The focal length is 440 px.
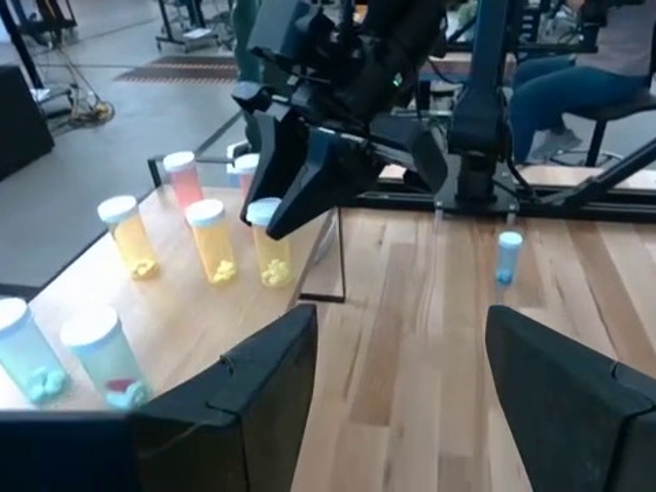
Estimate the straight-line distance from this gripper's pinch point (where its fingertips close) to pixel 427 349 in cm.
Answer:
37.3

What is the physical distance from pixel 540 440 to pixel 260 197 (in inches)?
10.53

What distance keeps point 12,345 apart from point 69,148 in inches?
140.33

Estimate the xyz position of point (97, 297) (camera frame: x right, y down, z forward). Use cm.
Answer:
(-17.1, 3.9, 34.7)

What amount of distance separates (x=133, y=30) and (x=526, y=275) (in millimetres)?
6541

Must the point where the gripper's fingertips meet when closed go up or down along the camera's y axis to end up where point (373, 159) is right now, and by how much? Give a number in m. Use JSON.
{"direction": "up", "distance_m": 0.082}

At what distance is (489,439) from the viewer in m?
0.371

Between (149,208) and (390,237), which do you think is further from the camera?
(390,237)

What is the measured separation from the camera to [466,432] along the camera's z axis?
0.379 metres

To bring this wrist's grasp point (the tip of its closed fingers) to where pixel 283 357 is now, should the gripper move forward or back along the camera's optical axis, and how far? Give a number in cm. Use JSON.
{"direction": "back", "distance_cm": 3.2}

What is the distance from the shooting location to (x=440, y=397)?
41.1cm

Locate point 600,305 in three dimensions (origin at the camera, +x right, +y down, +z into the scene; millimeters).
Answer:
(317, 69, 484)

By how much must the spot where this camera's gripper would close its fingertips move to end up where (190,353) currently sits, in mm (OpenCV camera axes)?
(-108, 49, 185)

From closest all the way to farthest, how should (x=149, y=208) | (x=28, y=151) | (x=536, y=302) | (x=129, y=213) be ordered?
(x=129, y=213) < (x=149, y=208) < (x=536, y=302) < (x=28, y=151)

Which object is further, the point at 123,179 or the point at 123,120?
the point at 123,120

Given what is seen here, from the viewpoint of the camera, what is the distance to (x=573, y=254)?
564 millimetres

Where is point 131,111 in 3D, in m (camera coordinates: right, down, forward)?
(-1.628, -1.126, 3.867)

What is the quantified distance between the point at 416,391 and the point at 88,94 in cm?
438.7

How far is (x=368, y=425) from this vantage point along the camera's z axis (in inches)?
15.60

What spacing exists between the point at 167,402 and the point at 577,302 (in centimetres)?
53.5

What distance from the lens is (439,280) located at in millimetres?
547

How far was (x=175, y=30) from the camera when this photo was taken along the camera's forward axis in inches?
224.99

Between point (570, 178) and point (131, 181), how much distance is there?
8.686 feet

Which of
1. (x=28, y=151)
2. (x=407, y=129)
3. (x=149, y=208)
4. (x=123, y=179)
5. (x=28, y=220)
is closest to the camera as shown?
(x=407, y=129)

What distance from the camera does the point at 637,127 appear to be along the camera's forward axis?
8.686 ft

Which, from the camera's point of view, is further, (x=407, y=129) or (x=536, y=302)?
(x=536, y=302)

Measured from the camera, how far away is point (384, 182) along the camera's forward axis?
0.739 m
